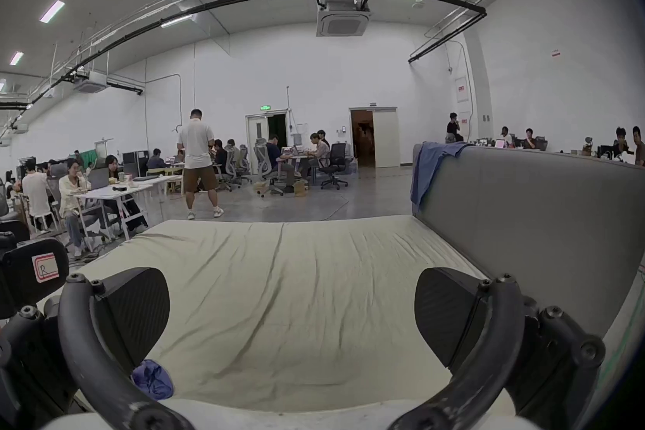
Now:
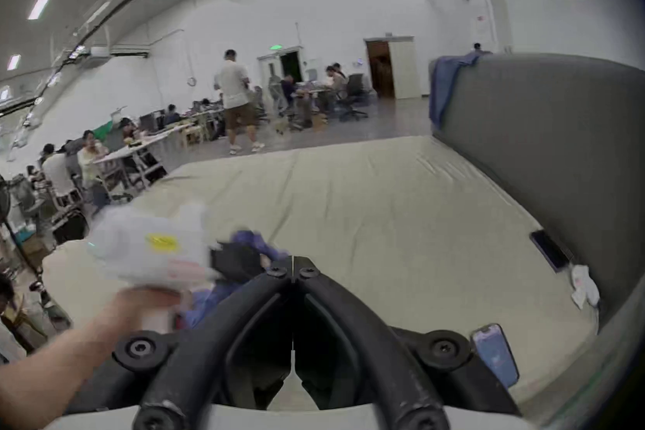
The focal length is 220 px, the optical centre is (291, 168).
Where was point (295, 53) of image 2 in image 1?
[283, 116]
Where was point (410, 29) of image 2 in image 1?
[393, 100]
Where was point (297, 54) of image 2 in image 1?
[284, 117]
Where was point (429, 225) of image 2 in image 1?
[409, 306]
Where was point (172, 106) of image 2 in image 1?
[157, 151]
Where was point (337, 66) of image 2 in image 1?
[322, 133]
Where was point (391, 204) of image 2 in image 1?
[375, 286]
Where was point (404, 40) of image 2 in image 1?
[387, 111]
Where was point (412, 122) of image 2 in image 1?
[391, 194]
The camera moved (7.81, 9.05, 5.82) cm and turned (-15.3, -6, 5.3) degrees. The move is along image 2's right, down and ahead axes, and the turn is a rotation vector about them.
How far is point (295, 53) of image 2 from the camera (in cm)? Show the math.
Match in image 1: (283, 116)
Lens distortion: too large to triangulate
Depth by eye ≈ 654.5 cm
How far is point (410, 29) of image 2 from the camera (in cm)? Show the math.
Match in image 1: (393, 100)
Lens distortion: too large to triangulate
Depth by eye ≈ 552.3 cm
